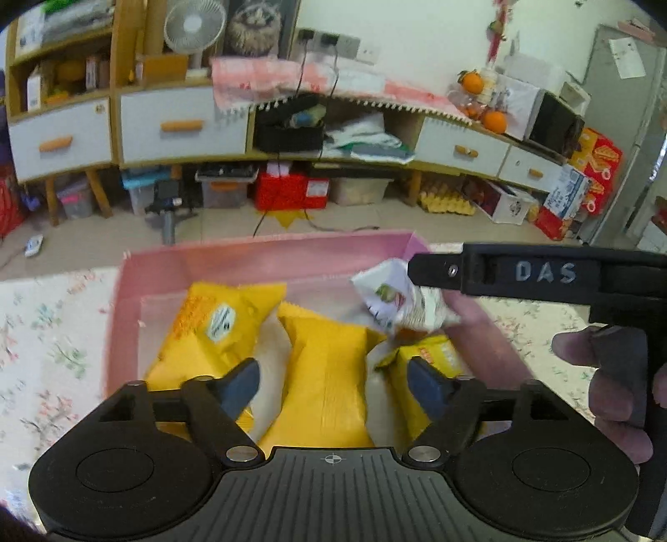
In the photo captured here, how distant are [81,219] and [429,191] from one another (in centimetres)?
130.7

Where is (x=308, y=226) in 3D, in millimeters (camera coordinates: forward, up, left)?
(920, 185, 79)

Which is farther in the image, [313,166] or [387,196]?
[387,196]

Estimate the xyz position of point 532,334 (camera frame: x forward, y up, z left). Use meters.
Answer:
(0.275, -0.049, -0.206)

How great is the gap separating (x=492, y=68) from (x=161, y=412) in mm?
1576

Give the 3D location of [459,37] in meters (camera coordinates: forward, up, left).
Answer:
(0.896, 1.037, -0.516)

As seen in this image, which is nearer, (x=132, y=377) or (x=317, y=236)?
(x=132, y=377)

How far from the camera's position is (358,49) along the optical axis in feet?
2.88

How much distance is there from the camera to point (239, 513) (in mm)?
40

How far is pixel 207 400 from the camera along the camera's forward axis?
0.09m

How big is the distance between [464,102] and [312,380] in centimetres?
131.7

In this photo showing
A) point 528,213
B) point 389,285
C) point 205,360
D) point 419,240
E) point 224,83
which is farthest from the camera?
point 528,213

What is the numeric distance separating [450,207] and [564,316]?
0.98 meters

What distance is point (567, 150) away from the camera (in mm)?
1078

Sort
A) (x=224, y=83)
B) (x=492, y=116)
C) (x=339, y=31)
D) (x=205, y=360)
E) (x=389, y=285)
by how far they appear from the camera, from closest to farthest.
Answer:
(x=205, y=360) < (x=389, y=285) < (x=224, y=83) < (x=339, y=31) < (x=492, y=116)

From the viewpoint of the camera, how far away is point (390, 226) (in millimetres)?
1017

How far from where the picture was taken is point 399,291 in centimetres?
22.1

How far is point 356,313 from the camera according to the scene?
250mm

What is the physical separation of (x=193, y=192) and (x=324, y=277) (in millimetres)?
773

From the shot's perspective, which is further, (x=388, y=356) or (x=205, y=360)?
(x=388, y=356)

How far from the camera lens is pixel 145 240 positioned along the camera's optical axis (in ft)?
2.40

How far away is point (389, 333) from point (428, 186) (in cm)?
116.1

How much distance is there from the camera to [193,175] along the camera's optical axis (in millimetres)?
823
